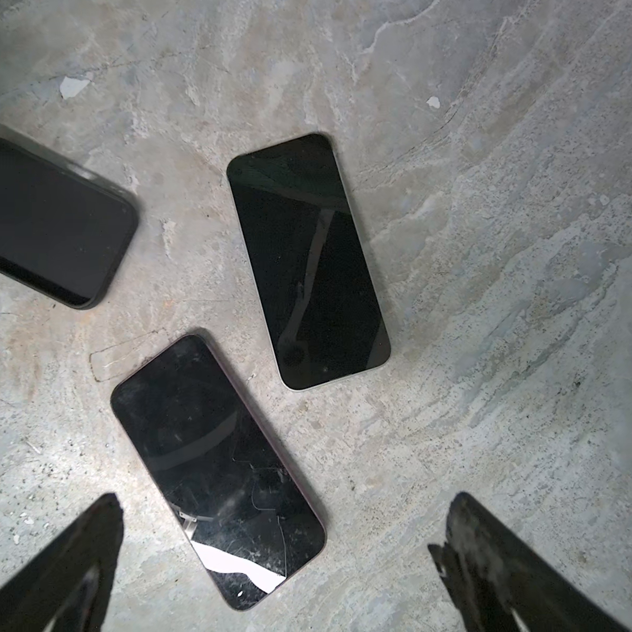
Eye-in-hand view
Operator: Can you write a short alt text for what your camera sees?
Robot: Dark-screened phones lying on a grey, marbled surface, seen from above between two gripper fingers.
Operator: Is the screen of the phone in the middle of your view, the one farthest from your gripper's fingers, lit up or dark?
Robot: Its screen is dark.
Operator: How far is the cracked phone at <216, 471> from me, looking through this camera in cm? Answer in JSON.
Robot: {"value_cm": 21.6}
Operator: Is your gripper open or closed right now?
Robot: My gripper is open, with a wide gap between its two fingers.
Operator: What's the actual width across the cracked phone at <216, 471> in cm? Answer in JSON.
Robot: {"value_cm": 7.2}
Operator: What is the direct line distance between the cracked phone at <216, 471> and the object at <15, 210> in cm? Answer in JSON.
Robot: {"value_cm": 21.1}
